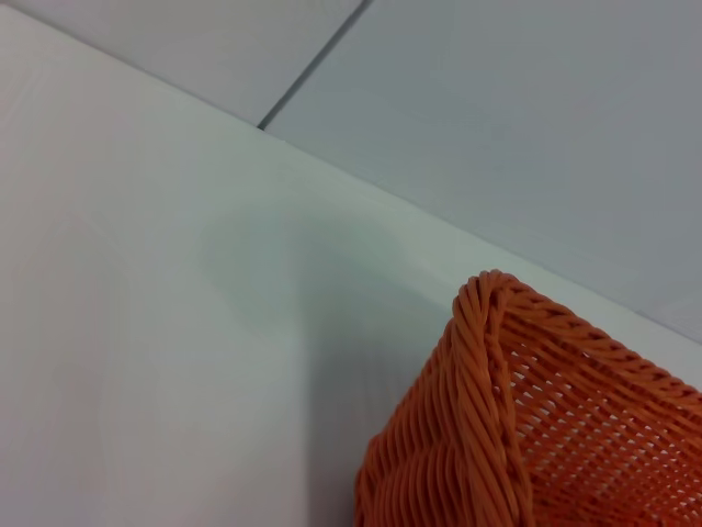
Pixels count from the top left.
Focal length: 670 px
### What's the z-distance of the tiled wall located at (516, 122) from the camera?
It's about 0.384 meters away.

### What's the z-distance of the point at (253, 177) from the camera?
It's about 0.348 meters away.

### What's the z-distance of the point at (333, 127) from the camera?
It's about 0.376 meters away.

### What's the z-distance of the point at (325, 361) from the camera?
It's about 0.309 meters away.

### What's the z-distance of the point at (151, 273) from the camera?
It's about 0.274 meters away.

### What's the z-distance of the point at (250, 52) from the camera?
It's about 0.329 meters away.

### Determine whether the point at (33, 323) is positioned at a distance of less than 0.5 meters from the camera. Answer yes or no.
Yes

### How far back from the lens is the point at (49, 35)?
I'd say 0.307 meters.

